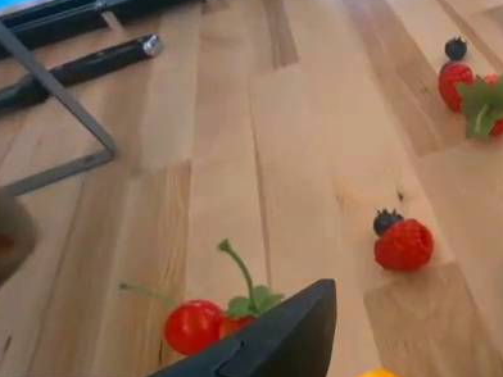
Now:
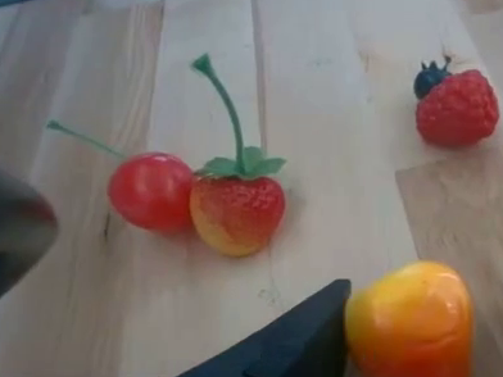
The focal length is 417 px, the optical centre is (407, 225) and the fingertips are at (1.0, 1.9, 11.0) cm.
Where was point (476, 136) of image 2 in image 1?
[418, 264]
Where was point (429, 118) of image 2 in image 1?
[383, 254]
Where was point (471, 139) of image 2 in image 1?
[414, 266]
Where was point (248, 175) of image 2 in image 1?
[258, 311]
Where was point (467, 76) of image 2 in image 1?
[406, 225]
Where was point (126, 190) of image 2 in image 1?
[175, 331]
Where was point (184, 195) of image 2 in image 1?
[215, 331]
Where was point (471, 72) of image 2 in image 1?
[410, 221]
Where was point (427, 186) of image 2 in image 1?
[386, 303]
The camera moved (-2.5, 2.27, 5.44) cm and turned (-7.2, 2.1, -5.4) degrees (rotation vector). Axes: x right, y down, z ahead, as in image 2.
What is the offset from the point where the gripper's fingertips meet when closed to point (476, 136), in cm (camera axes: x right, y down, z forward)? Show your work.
Match in image 1: (418, 264)
Lens distortion: small
Corrected for the turn = (418, 264) rotated by (7.2, -2.1, 5.4) degrees = (401, 212)
Parallax in y = 212 - 136 = 76 px
Pixels from centre = 212 - 225 = -13 px
Depth = (focal length * move down - pixels from centre * move ahead) / parallax = (417 * 2.27 - (-13) * 5.44) / 76 = (946.59 - (-70.72)) / 76 = 1017.31 / 76 = 13.4 cm
Right of the camera = (x - centre x) * depth / focal length = (476 - 407) * 13.4 / 417 = 2.2 cm
Down from the camera = (y - centre y) * depth / focal length = (136 - 225) * 13.4 / 417 = -2.9 cm
From the fingertips = (right, down, depth) - fingertips = (2.2, -2.9, 13.4) - (1.0, 1.9, 11.0) = (1.2, -4.8, 2.4) cm
Would the fingertips close on that exact spot? no
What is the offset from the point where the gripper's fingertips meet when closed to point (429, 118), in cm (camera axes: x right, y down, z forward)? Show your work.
Match in image 1: (383, 254)
Lens distortion: small
Corrected for the turn = (383, 254) rotated by (7.2, -2.1, 5.4) degrees = (367, 198)
Parallax in y = 198 - 118 = 80 px
Pixels from centre = 198 - 225 = -27 px
Depth = (focal length * move down - pixels from centre * move ahead) / parallax = (417 * 2.27 - (-27) * 5.44) / 80 = (946.59 - (-146.88)) / 80 = 1093.47 / 80 = 13.7 cm
Right of the camera = (x - centre x) * depth / focal length = (429 - 407) * 13.7 / 417 = 0.7 cm
Down from the camera = (y - centre y) * depth / focal length = (118 - 225) * 13.7 / 417 = -3.5 cm
From the fingertips = (right, down, depth) - fingertips = (0.7, -3.5, 13.7) - (1.0, 1.9, 11.0) = (-0.3, -5.4, 2.7) cm
Would the fingertips close on that exact spot? no
